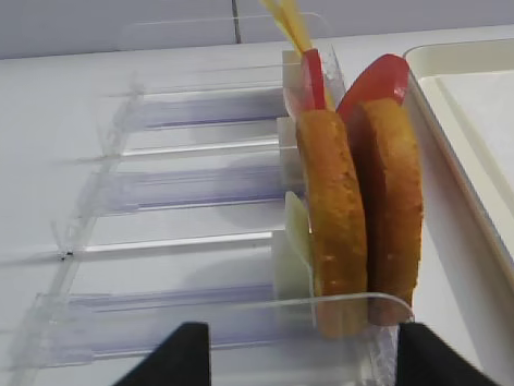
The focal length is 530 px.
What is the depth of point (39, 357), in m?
0.258
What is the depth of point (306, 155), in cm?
20.7
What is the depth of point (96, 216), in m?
0.344
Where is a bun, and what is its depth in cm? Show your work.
Location: (381, 135)
Edge pixels: (378, 100), (403, 300)
Size in the image = √((403 − 378)² + (300 − 100)²) = 202 px
True size ≈ 8.2 cm
Distance = focal length × true size ÷ size in the image = 530 × 8.2 ÷ 202 = 21.5 cm
